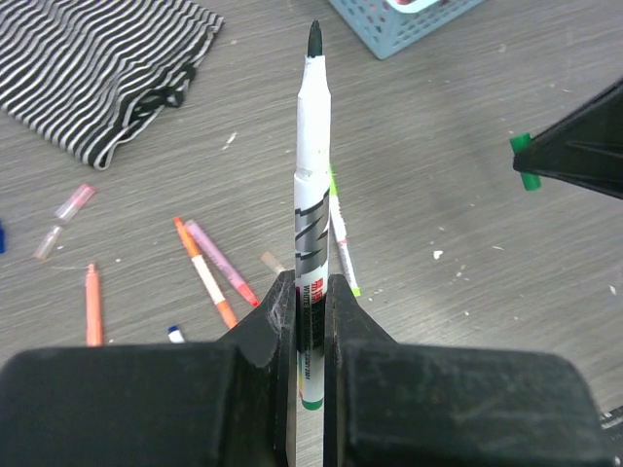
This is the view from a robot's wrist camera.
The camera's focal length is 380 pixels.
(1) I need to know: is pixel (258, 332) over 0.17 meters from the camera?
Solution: Nope
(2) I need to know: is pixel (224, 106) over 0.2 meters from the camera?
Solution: Yep
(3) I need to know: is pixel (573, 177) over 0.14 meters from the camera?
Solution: Yep
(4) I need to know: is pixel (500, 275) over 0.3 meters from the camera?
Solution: Yep
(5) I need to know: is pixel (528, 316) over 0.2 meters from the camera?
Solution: Yep
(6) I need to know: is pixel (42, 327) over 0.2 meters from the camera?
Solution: Yep
